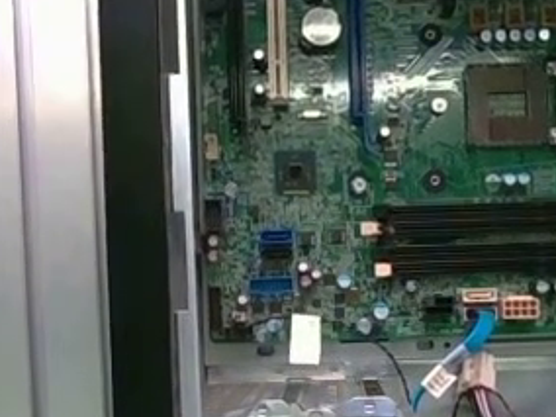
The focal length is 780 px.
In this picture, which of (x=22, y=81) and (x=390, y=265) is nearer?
(x=390, y=265)

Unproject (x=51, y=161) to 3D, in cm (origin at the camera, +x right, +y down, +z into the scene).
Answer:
(-12.1, -2.4, 43.2)

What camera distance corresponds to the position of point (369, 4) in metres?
0.411

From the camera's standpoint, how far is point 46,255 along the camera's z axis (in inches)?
16.82

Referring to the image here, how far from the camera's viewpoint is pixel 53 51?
0.438m

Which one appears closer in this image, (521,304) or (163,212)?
(163,212)

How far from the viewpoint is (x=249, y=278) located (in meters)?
0.398

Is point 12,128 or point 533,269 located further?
point 12,128

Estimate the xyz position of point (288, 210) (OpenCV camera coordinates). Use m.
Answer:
(0.006, 0.002, 0.401)

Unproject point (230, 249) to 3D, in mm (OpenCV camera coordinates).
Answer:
(-24, 22, 401)

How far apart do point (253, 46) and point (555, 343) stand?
22.0 cm

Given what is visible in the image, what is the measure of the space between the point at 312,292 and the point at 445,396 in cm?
9.0

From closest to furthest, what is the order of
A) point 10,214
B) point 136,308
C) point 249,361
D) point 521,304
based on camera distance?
point 136,308
point 521,304
point 249,361
point 10,214

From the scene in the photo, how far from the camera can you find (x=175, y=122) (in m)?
0.257

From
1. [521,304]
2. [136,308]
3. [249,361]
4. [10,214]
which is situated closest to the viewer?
[136,308]

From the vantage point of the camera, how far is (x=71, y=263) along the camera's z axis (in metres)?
0.426

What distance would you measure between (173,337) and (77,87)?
230mm

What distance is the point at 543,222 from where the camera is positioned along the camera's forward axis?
38.7 centimetres

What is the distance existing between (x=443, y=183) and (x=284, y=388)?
133 mm

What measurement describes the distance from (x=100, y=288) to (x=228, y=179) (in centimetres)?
9.3

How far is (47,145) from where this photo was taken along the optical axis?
43.3cm

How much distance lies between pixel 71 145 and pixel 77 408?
14.2 cm

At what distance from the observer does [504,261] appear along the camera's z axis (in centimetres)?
38.5
